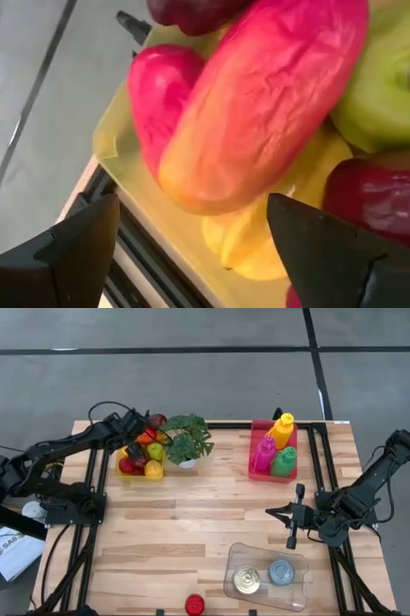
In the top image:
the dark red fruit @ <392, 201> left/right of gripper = right
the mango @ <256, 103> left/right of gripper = right
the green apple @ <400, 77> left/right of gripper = right
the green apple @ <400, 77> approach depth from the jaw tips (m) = 0.019
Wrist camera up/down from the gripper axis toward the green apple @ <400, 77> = up
